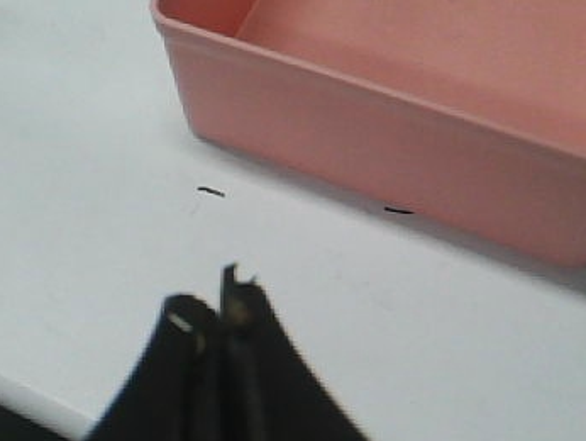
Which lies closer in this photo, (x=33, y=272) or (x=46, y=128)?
(x=33, y=272)

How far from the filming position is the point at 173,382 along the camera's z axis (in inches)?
3.49

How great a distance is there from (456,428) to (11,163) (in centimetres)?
26.2

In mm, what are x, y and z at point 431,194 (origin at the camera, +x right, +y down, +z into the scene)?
(66, -13, 416)

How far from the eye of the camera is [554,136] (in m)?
0.47

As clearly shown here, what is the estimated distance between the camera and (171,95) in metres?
0.47

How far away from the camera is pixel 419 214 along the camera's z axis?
1.441ft

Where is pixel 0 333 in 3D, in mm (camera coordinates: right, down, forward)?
(-141, 55, 401)

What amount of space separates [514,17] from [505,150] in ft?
0.59

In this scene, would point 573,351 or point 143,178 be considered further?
point 143,178

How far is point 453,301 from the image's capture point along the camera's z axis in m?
0.42

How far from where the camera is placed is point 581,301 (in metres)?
0.42

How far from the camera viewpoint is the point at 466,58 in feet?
1.61

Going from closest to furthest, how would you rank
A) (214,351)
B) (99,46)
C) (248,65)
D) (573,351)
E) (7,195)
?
(214,351), (248,65), (573,351), (7,195), (99,46)

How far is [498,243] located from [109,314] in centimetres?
19.6

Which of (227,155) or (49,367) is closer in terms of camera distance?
(49,367)

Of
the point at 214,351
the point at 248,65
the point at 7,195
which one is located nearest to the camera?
the point at 214,351

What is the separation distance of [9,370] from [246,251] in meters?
0.13

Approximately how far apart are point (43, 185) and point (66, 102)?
2.24 inches

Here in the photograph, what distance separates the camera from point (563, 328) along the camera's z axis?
41.7cm

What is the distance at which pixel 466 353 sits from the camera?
0.41 meters

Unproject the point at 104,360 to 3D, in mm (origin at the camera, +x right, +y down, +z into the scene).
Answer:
(-89, 66, 398)

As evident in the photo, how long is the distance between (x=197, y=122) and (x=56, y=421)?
0.17m
